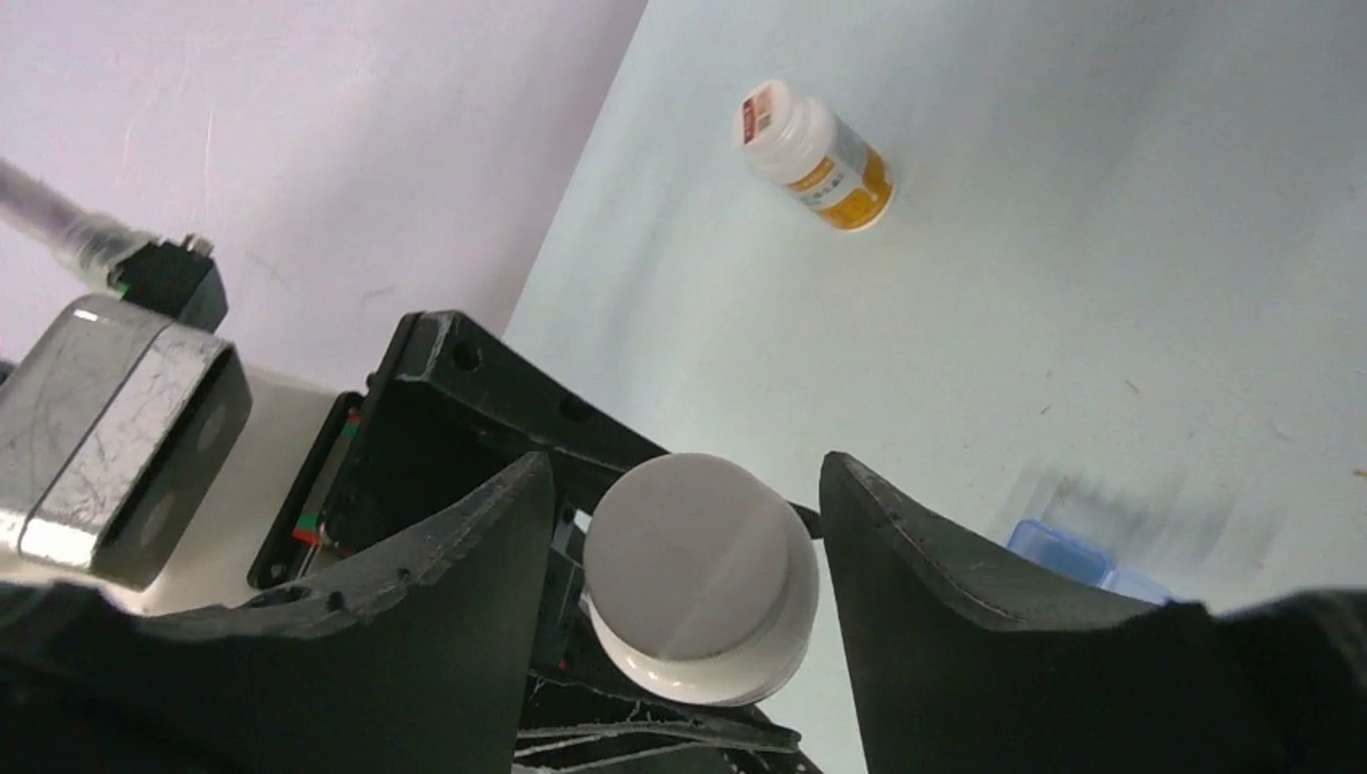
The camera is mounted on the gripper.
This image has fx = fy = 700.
width of the white round plastic bottle at [800, 145] - 45 mm
the white round plastic bottle at [800, 145] distance from lens - 366 mm
